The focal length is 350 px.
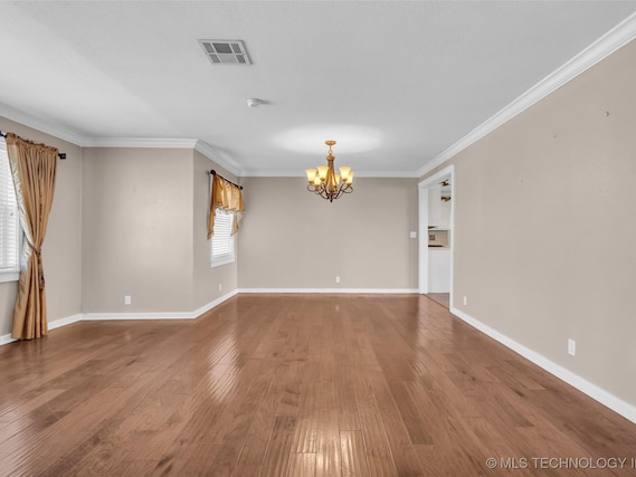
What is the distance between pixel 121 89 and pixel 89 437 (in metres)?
2.86

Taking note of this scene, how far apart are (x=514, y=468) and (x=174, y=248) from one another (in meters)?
4.59

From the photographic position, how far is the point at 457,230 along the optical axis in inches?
199

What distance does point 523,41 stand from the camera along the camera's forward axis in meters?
2.34

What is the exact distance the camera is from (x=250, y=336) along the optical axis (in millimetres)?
4086

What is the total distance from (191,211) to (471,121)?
3.84 m

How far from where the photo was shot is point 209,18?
7.20 feet

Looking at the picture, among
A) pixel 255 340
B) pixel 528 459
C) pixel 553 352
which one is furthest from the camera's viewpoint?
pixel 255 340

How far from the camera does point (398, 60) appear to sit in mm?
2641

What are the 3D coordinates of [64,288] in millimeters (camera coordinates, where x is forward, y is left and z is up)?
(4709, 3314, -660)

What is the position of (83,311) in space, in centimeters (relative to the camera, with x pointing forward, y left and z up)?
(502, 328, -102)

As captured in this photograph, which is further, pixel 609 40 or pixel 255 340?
pixel 255 340

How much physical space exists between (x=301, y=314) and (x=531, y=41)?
4229 mm

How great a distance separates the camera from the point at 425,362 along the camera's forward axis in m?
3.16

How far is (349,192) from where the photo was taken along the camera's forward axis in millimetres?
7134

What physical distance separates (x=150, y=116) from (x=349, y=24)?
9.10 ft

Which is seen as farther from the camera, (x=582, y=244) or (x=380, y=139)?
(x=380, y=139)

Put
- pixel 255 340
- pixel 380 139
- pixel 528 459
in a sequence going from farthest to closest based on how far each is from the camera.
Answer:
pixel 380 139 → pixel 255 340 → pixel 528 459

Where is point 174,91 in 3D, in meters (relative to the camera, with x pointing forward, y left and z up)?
(3.29, 1.32, 1.37)

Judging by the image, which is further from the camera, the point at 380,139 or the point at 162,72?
the point at 380,139

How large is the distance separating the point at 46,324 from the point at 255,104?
3.51 meters

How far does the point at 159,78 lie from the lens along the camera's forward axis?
10.0ft

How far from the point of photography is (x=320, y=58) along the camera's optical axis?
263cm
